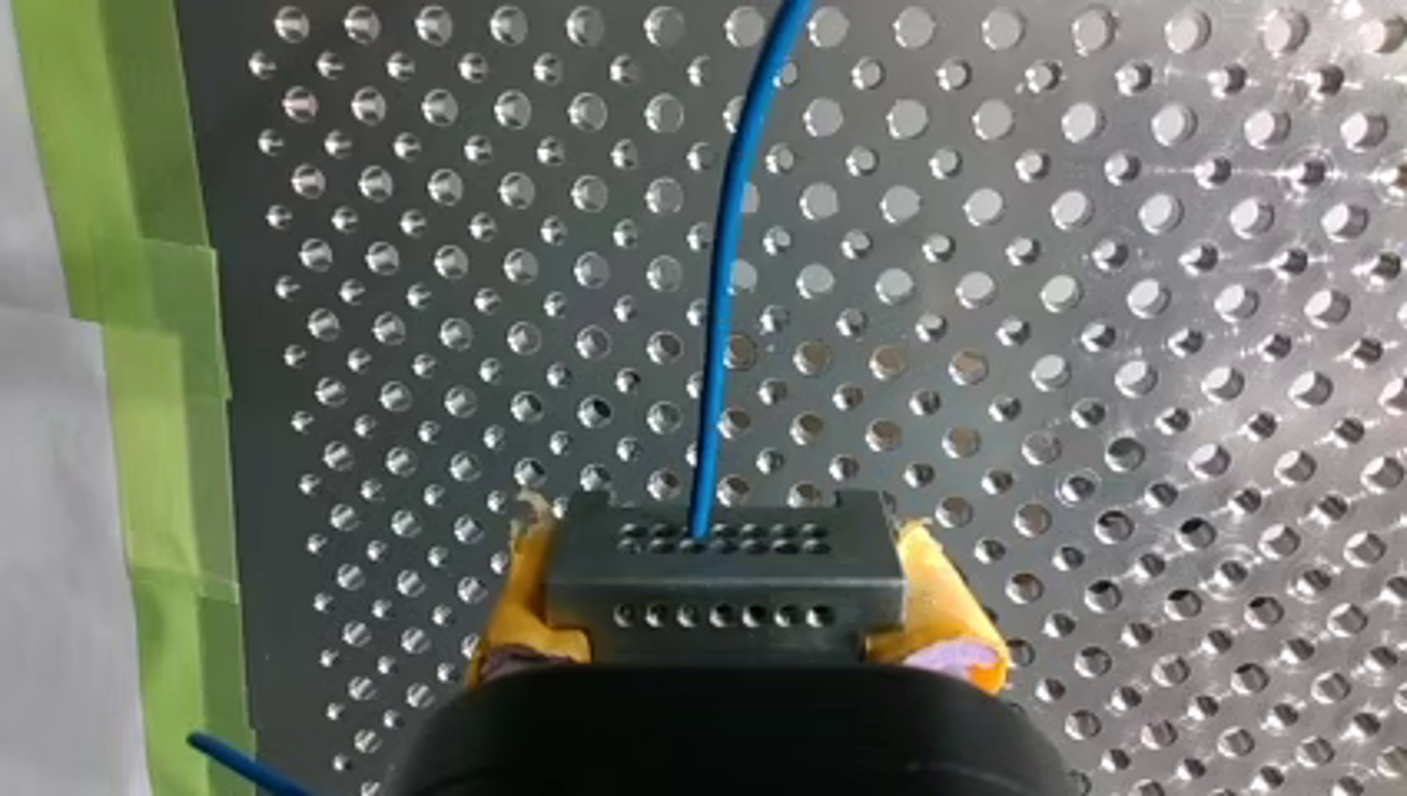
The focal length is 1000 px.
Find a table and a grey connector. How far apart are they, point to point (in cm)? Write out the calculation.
Table: at (1163, 250), depth ~ 23.9 cm
Grey connector: at (728, 555), depth ~ 12.8 cm
Difference in the image plane ~ 12.1 cm
Depth difference = 23.9 - 12.8 = 11.1 cm
Distance = sqrt(difference in the image plane**2 + depth difference**2) = sqrt(12.1**2 + 11.1**2) = 16.4 cm
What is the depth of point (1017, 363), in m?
0.254
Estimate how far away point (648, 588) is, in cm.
12.4
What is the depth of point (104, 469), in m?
0.320
